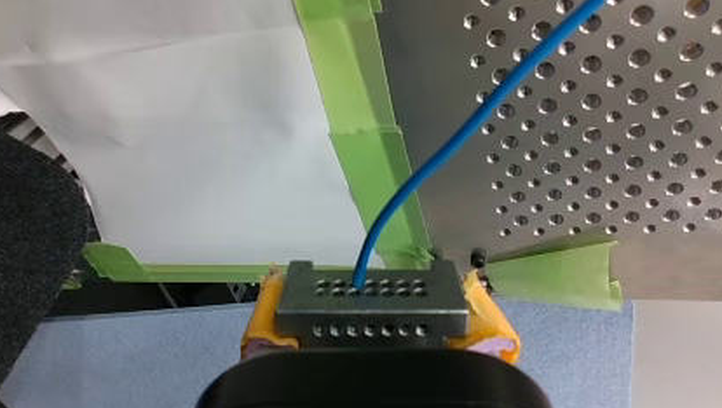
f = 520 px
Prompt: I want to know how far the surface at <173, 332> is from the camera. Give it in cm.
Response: 46.8 cm

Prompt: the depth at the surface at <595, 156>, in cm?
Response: 28.2 cm

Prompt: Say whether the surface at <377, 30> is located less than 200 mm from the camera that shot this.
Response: no

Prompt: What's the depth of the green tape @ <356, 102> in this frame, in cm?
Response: 29.4 cm

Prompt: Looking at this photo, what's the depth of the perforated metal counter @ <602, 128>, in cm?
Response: 27.0 cm

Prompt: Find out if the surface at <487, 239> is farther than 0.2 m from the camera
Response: yes

